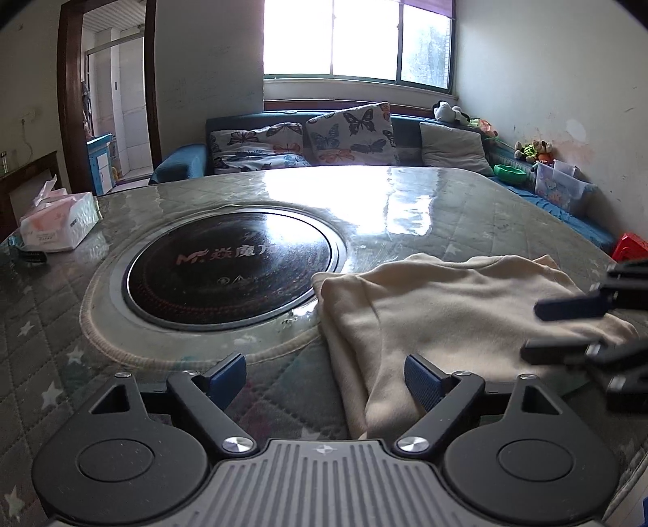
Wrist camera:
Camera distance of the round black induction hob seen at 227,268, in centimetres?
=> roughly 28.8 cm
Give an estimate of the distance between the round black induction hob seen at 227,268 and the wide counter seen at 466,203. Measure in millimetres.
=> roughly 408 mm
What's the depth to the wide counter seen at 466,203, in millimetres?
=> roughly 469 mm
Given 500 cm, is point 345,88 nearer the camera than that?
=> yes
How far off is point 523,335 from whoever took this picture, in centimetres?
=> roughly 17.5 cm
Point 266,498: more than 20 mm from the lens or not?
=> yes
